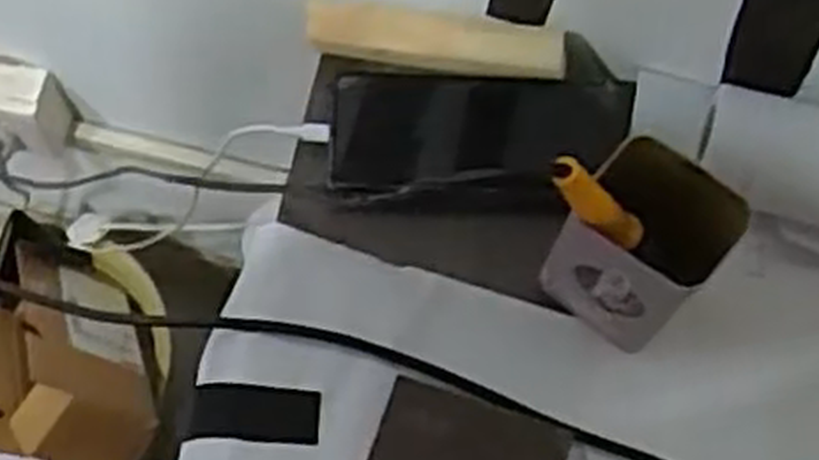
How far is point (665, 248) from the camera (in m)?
0.576
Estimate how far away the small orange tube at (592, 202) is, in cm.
54.4
